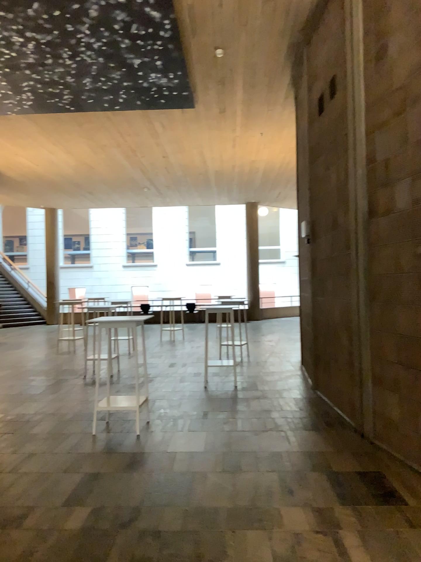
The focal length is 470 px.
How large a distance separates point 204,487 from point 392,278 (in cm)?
225

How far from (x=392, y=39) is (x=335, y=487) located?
3.60 m

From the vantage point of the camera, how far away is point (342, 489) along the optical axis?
3412 millimetres

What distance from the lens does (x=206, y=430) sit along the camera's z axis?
4719 mm

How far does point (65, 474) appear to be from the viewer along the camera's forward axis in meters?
3.78

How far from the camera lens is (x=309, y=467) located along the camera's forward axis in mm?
3820

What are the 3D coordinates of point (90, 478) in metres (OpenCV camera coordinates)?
(-0.95, 1.56, 3.69)

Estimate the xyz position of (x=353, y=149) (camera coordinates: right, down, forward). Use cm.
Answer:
(139, -128, 462)

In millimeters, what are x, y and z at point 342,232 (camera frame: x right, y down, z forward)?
(1379, -492, 4957)

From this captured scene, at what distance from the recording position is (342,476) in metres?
3.65

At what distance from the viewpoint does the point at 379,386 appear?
4.21m

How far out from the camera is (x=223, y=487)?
11.4 ft

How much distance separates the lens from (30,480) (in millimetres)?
3674

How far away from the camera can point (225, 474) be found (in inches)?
145
